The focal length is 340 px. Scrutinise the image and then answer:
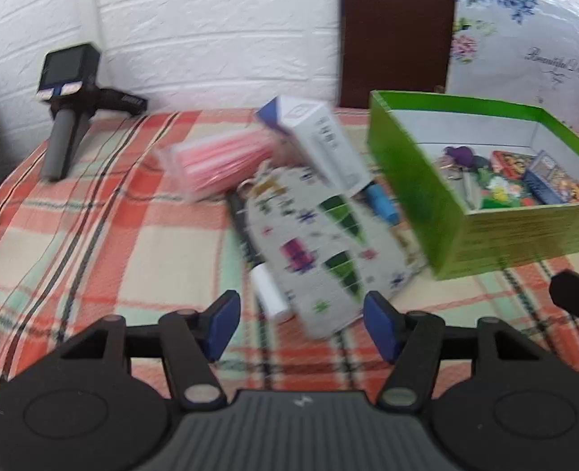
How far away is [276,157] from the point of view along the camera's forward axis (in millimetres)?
307

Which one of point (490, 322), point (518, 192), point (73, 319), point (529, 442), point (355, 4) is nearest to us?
point (529, 442)

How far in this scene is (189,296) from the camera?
0.229 meters

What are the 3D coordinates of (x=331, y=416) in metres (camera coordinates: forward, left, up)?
(0.056, -0.008, -0.034)

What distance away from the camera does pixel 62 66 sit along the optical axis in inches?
12.54

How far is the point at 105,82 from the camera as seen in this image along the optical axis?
44.3cm

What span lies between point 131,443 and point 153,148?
14.46 inches

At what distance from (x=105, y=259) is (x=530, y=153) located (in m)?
0.540

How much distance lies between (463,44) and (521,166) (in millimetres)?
222

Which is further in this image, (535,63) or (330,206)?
(535,63)

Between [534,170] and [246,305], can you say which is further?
[534,170]

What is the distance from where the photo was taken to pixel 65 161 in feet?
1.140

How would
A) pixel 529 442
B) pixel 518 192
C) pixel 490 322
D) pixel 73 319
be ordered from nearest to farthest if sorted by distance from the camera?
pixel 529 442
pixel 490 322
pixel 73 319
pixel 518 192

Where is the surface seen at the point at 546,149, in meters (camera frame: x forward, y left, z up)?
(0.359, -0.364, 0.118)

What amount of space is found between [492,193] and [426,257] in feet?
0.360

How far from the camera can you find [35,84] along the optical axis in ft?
1.382

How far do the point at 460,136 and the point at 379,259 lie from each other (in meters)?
0.266

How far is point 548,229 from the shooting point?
20.9cm

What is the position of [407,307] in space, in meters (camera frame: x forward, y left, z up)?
(0.222, -0.083, -0.051)

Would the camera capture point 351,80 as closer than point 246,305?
No

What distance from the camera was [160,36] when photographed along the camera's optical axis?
1.337 feet

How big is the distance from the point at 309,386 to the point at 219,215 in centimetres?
16.7

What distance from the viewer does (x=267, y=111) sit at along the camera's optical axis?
0.290 metres
